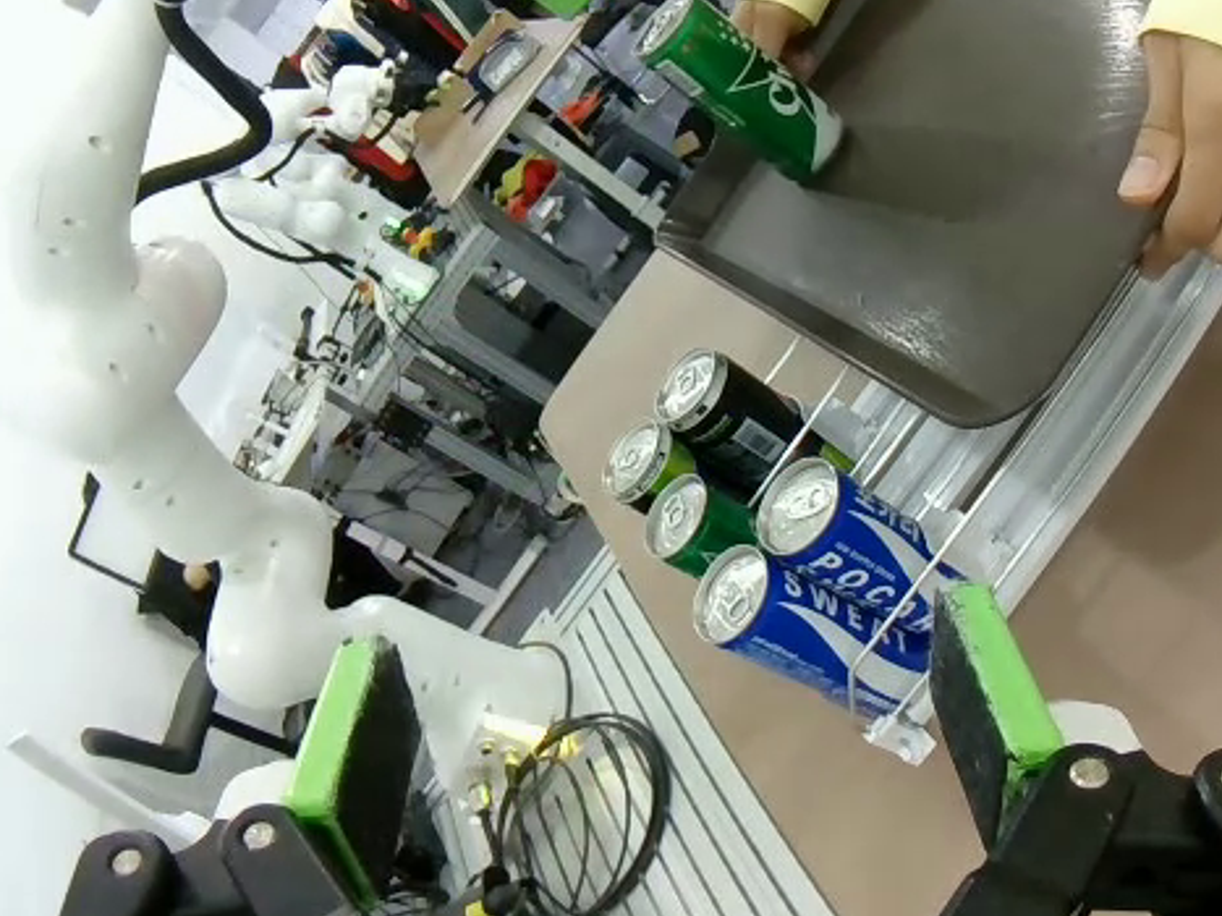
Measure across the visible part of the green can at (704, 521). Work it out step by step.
Real span ≈ 4.7 cm
Endpoints: (676, 567), (722, 494)
Span in the image = sqrt((722 - 676)^2 + (567 - 494)^2) = 86 px
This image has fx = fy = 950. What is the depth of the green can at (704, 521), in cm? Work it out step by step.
Distance from the camera = focal length * real span / span in the image = 950 * 4.7 / 86 = 51.9 cm
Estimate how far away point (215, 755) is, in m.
2.858
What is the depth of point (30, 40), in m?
3.098
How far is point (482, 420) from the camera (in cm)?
302.4
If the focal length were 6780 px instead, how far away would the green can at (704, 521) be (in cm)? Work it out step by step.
Distance from the camera = focal length * real span / span in the image = 6780 * 4.7 / 86 = 370.5 cm
